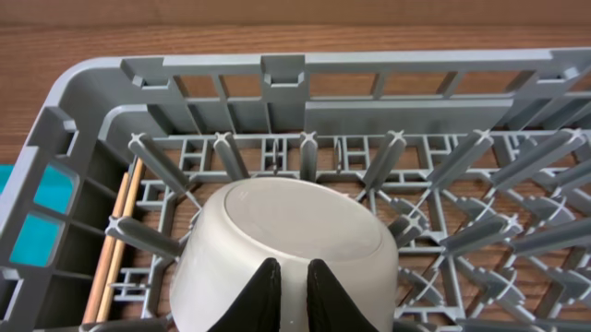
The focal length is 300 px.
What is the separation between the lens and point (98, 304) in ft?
0.66

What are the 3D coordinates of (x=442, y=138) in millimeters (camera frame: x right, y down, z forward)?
(133, -23, 264)

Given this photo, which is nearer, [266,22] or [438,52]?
[438,52]

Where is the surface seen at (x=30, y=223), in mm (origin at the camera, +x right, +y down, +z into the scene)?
(-227, 51, 256)

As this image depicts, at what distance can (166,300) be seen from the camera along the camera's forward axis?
0.22m

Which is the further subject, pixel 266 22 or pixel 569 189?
pixel 266 22

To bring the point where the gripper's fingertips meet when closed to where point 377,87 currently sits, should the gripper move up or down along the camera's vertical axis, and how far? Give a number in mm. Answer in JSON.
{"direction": "up", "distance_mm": 90}

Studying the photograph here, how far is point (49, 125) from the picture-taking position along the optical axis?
0.612 ft

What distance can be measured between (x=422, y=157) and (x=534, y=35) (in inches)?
9.12

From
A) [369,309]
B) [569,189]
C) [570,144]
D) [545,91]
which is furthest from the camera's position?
[569,189]

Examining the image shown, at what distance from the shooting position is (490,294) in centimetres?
20.4

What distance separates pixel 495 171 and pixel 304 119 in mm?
166

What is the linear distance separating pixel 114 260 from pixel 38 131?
9.9cm

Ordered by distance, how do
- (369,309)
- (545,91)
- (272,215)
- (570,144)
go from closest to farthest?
(369,309) < (272,215) < (570,144) < (545,91)

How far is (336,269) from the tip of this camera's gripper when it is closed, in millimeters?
23

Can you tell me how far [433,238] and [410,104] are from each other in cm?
10.3

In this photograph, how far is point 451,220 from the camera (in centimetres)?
23.8

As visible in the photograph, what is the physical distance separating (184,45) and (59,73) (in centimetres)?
14.4

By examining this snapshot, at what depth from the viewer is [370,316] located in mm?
112

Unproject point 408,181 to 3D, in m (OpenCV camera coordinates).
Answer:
(0.098, 0.014, 0.253)

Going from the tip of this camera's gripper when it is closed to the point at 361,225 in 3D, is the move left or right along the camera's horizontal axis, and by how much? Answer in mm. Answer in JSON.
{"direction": "right", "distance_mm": 32}

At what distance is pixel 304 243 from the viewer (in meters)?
0.12

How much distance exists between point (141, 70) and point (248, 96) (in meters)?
0.08

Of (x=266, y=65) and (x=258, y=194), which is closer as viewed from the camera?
(x=258, y=194)

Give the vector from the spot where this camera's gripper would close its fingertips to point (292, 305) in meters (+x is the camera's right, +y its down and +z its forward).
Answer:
(0.000, 0.011, 0.002)

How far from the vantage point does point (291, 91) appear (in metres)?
0.22

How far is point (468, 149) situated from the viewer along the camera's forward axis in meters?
0.19
